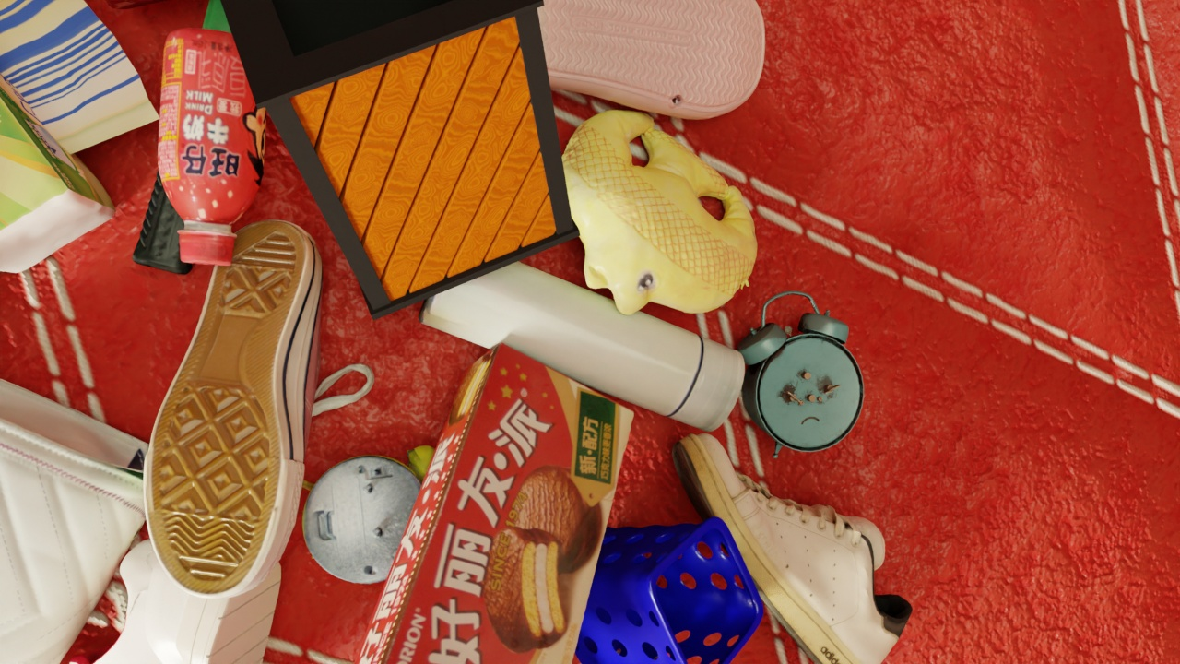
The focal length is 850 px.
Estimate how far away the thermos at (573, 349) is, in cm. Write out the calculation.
Edge pixels: (441, 291), (737, 402)
True span across the line of sight ≈ 22.5 cm
Span in the image = √((737 − 441)² + (402 − 291)²) = 316 px
Depth = focal length × true span / span in the image = 850 × 22.5 / 316 = 60.5 cm
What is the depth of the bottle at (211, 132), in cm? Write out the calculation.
Edge pixels: (217, 31), (205, 265)
True span across the line of sight ≈ 14.5 cm
Span in the image = √((217 − 205)² + (265 − 31)²) = 234 px
Depth = focal length × true span / span in the image = 850 × 14.5 / 234 = 52.7 cm
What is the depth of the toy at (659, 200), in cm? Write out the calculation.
Edge pixels: (630, 110), (630, 314)
True span across the line of sight ≈ 14.7 cm
Span in the image = 314 − 110 = 204 px
Depth = focal length × true span / span in the image = 850 × 14.7 / 204 = 61.2 cm
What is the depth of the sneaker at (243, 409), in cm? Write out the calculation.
Edge pixels: (259, 221), (207, 598)
True span across the line of sight ≈ 24.5 cm
Span in the image = √((259 − 207)² + (598 − 221)²) = 381 px
Depth = focal length × true span / span in the image = 850 × 24.5 / 381 = 54.7 cm
